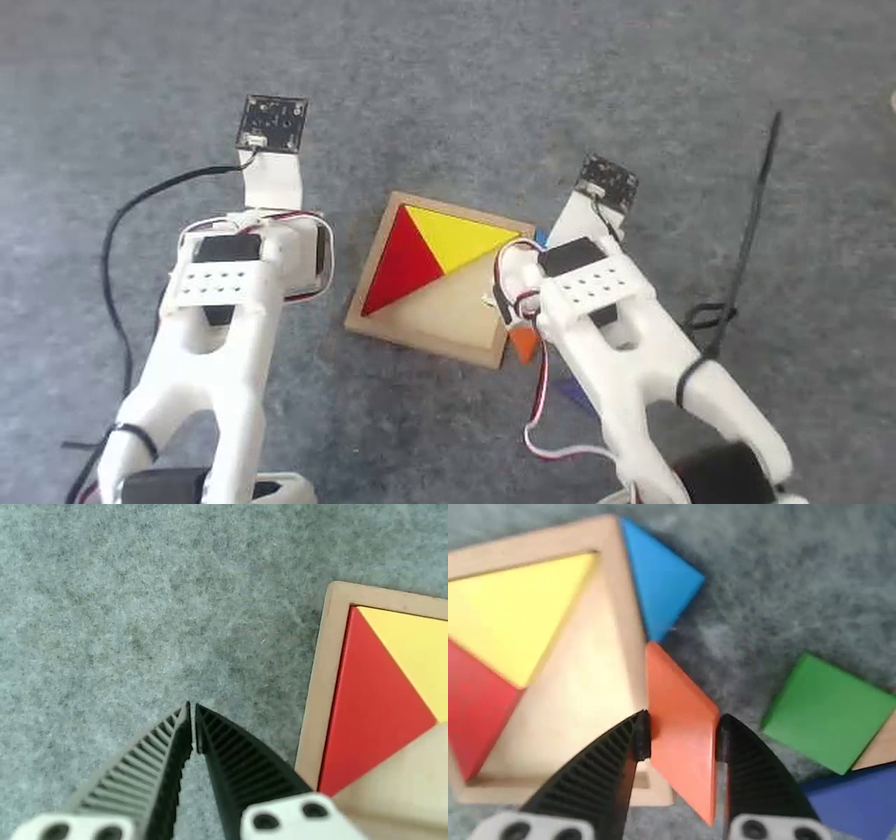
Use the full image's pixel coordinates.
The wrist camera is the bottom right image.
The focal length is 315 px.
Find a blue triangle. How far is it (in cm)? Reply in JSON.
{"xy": [658, 581], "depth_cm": 11.7}
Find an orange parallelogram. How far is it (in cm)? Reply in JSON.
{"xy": [683, 727], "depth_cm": 11.4}
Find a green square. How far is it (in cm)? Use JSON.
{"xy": [826, 713], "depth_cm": 12.0}
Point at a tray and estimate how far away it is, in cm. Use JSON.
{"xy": [625, 609], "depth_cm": 12.2}
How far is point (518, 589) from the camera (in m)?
0.13
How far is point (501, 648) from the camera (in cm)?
14.1
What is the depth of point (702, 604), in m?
0.12
